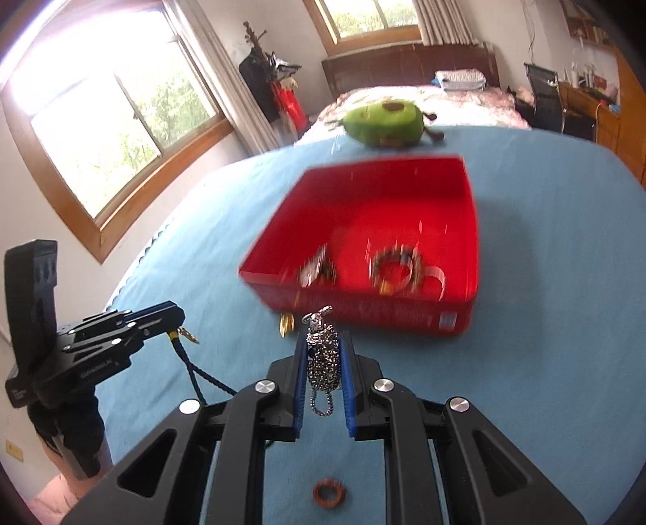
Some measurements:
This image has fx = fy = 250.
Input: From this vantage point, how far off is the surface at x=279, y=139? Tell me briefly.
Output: The estimated depth of the surface at x=279, y=139 from the camera is 209.2 centimetres.
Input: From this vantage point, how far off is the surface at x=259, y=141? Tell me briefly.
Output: The estimated depth of the surface at x=259, y=141 from the camera is 184.1 centimetres.
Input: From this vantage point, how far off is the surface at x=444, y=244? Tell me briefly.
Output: The estimated depth of the surface at x=444, y=244 from the camera is 28.2 centimetres.
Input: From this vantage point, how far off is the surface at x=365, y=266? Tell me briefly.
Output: The estimated depth of the surface at x=365, y=266 from the camera is 30.3 centimetres.
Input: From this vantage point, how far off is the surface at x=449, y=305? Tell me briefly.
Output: The estimated depth of the surface at x=449, y=305 from the camera is 17.4 centimetres.
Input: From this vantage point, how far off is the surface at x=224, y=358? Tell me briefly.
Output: The estimated depth of the surface at x=224, y=358 from the camera is 28.8 centimetres.
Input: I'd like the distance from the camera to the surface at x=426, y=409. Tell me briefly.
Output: From the lens, the surface at x=426, y=409 is about 7.0 centimetres away.
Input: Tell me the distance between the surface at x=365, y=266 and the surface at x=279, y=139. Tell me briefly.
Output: Going straight from the surface at x=365, y=266 to the surface at x=279, y=139 covers 225.3 centimetres.
